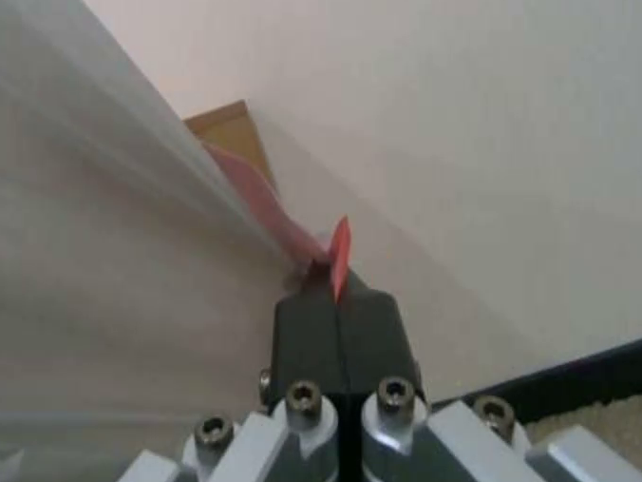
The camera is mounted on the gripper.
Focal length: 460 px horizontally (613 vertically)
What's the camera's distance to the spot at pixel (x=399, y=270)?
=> 62.3cm.
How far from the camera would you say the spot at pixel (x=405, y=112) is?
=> 57.4cm.
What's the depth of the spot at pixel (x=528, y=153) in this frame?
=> 55.9cm.
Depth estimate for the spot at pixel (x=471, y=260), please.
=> 60.1cm.
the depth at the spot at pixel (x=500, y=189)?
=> 57.4cm.
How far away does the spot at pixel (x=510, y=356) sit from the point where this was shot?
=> 62.2cm.
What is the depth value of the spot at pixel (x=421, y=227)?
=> 60.4cm.
